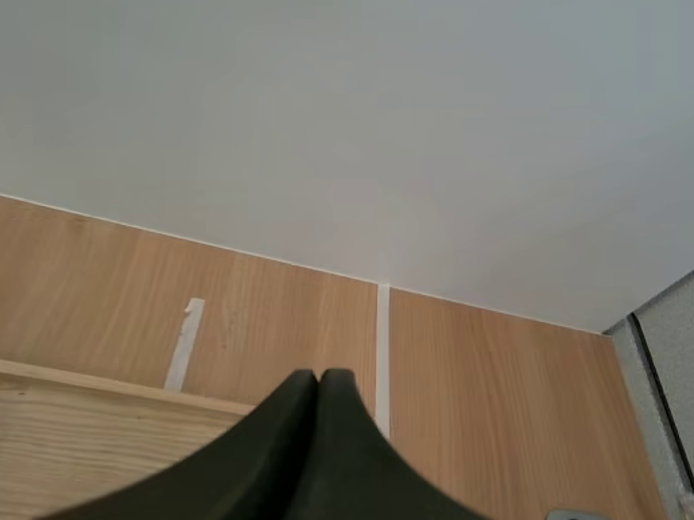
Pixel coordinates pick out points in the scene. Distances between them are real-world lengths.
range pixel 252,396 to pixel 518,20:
12 in
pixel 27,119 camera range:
15 in
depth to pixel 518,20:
11 in
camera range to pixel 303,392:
4 in
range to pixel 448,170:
15 in
